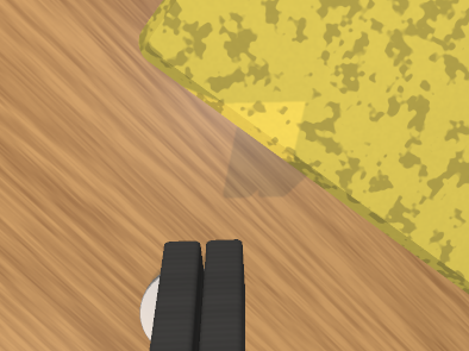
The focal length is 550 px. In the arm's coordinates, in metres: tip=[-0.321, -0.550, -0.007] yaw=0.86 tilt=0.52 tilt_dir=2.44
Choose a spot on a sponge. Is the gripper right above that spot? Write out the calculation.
Sponge: pixel (449, 63)
Spot straight below the gripper: (213, 235)
Error right in the picture ~ 0.040 m
Error up in the picture ~ 0.037 m
Picture right, in the arm's axes = (cos(yaw), sin(yaw)) = (cos(0.86), sin(0.86)) = (0.652, 0.758)
Picture up, in the arm's axes = (-sin(yaw), cos(yaw)) = (-0.758, 0.652)
Move = error right * picture right + error up * picture up = 0.040 * (0.652, 0.758) + 0.037 * (-0.758, 0.652) = (-0.002, 0.054) m
Target = tip + move = (-0.321, -0.550) + (-0.002, 0.054) = (-0.323, -0.496) m
Length of the move = sqrt((-0.002)**2 + 0.054**2) = 0.054 m
Lined up (within 0.02 m)? 0.054 >= 0.02, so no
